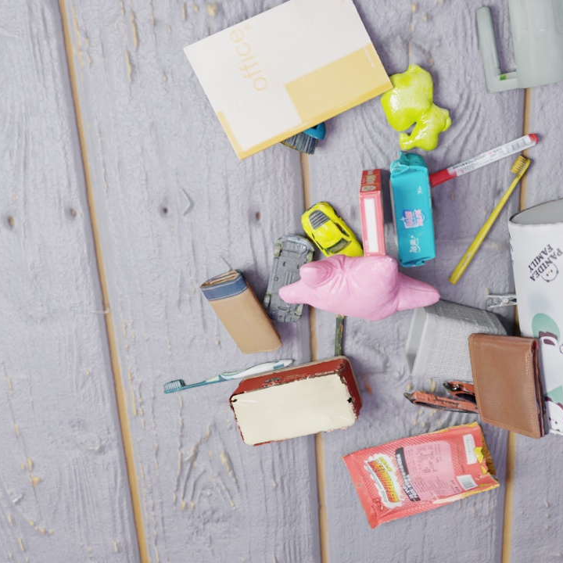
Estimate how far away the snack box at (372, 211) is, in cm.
86.6
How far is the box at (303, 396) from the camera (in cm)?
97.9
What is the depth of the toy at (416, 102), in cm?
88.8
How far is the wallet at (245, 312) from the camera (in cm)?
95.5
